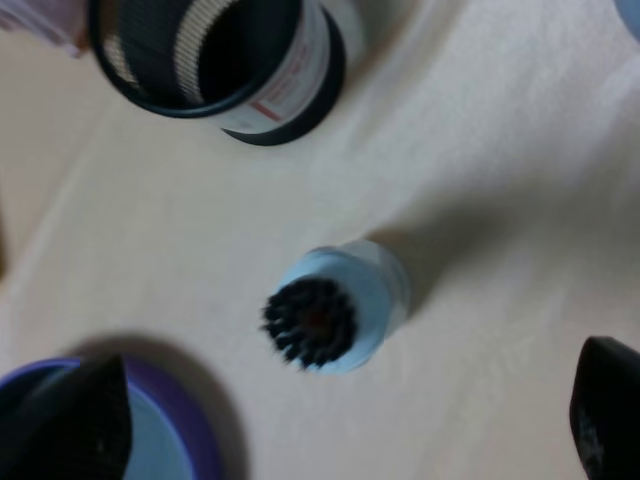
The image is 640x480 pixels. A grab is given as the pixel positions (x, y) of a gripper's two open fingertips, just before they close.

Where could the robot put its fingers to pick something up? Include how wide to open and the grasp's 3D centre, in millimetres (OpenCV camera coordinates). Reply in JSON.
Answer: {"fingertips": [[271, 343], [405, 268]], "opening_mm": 51, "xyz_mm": [6, 23, 197]}

